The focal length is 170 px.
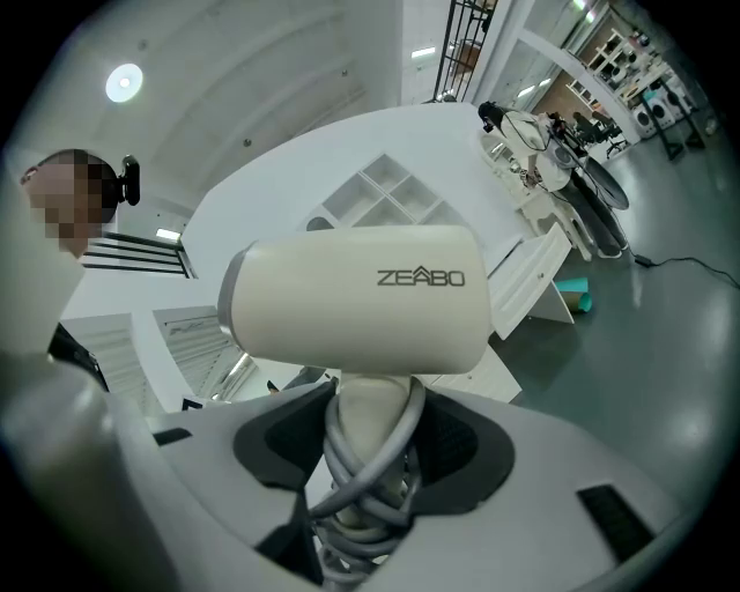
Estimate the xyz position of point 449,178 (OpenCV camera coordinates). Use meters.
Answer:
(0.727, -1.104, 1.379)

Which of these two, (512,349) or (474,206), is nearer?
(512,349)

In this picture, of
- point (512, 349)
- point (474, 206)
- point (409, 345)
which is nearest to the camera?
point (409, 345)

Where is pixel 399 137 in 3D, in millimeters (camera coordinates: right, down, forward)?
(283, -1629, 1408)

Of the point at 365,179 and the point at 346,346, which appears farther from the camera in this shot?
the point at 365,179

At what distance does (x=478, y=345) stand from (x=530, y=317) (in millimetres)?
1805

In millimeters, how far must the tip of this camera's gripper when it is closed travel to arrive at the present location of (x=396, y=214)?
1447

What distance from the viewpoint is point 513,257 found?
833 millimetres

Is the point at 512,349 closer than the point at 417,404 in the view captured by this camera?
No

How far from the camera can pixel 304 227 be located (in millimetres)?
1249

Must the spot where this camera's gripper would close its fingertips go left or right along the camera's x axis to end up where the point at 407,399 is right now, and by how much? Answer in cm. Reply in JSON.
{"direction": "right", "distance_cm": 2.7}

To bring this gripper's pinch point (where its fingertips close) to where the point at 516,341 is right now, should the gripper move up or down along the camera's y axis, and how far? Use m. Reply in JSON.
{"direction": "down", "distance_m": 0.329}

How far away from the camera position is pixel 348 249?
0.266ft

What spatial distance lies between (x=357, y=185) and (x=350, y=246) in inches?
61.57

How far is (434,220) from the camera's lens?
140.3cm

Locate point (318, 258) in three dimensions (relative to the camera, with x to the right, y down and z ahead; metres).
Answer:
(-0.026, -0.018, 0.081)

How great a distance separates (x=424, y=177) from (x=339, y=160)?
0.86 m

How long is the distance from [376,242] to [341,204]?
5.062ft

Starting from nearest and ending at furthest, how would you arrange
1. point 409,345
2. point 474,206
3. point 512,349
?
point 409,345 < point 512,349 < point 474,206

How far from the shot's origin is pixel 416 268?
0.07 metres

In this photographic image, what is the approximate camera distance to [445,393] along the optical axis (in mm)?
88

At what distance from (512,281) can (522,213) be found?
1463mm

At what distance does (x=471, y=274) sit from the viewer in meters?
0.07

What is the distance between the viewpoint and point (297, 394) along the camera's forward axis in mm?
83

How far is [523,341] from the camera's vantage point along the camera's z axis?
1.12 metres

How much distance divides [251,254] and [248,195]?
2.27 m

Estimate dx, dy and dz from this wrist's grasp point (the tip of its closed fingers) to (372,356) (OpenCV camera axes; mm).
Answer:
(8, -24, -25)
